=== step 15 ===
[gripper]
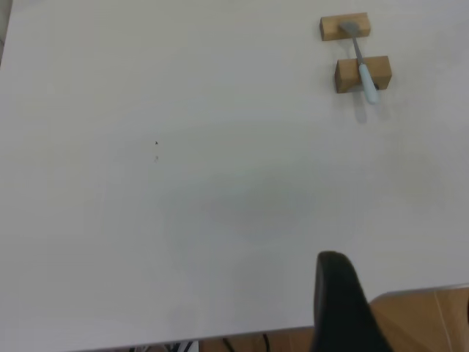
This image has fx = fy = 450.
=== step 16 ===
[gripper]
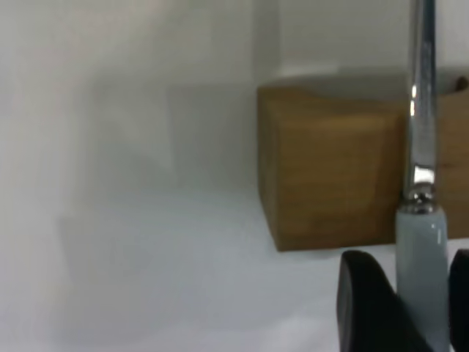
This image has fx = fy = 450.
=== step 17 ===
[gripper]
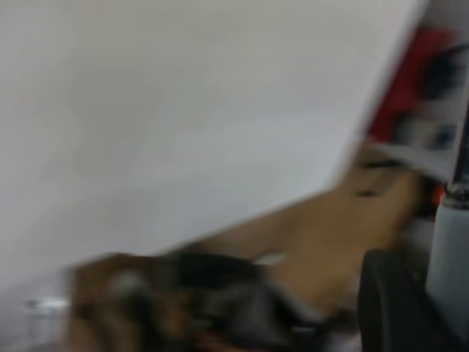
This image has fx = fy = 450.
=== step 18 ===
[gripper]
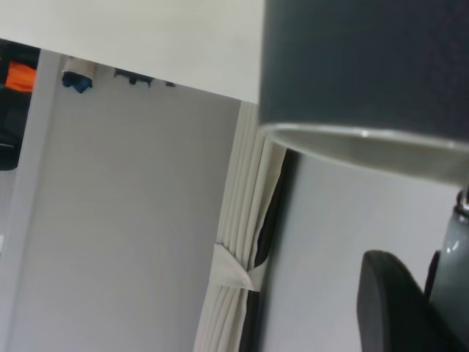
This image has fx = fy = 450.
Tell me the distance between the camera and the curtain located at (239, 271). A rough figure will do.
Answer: In camera coordinates, the curtain located at (239, 271) has a depth of 1.20 metres.
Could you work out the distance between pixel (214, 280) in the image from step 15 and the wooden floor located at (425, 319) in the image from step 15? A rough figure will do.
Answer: The 3D distance between pixel (214, 280) in the image from step 15 and the wooden floor located at (425, 319) in the image from step 15 comes to 0.97 metres.
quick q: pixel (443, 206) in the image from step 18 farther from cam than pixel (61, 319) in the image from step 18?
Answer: no
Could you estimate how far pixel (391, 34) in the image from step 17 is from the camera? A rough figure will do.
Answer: From where the picture was taken, pixel (391, 34) in the image from step 17 is about 0.62 metres away.
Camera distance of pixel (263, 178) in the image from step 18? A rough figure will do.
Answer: The distance between the lens and pixel (263, 178) in the image from step 18 is 1.16 metres.
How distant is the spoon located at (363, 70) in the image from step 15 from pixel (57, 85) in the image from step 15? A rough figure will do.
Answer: The segment joining pixel (57, 85) in the image from step 15 and the spoon located at (363, 70) in the image from step 15 has a length of 0.39 metres.
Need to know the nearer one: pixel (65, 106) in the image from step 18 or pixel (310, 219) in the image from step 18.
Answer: Of pixel (65, 106) in the image from step 18 and pixel (310, 219) in the image from step 18, the shallower in depth is pixel (310, 219) in the image from step 18.
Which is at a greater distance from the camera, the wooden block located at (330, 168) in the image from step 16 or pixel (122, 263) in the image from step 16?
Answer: Between pixel (122, 263) in the image from step 16 and the wooden block located at (330, 168) in the image from step 16, the one that lies farther from the camera is pixel (122, 263) in the image from step 16.
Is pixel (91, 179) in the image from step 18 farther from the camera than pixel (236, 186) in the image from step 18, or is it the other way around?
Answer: Between pixel (91, 179) in the image from step 18 and pixel (236, 186) in the image from step 18, the greater distance from the camera belongs to pixel (91, 179) in the image from step 18.
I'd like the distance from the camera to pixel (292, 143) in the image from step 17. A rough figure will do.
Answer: The camera is separated from pixel (292, 143) in the image from step 17 by 0.57 metres.
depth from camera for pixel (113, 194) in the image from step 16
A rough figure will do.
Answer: The depth of pixel (113, 194) in the image from step 16 is 0.13 metres.
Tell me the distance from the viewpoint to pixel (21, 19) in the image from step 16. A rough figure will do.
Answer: The camera sees pixel (21, 19) in the image from step 16 at a depth of 0.11 metres.
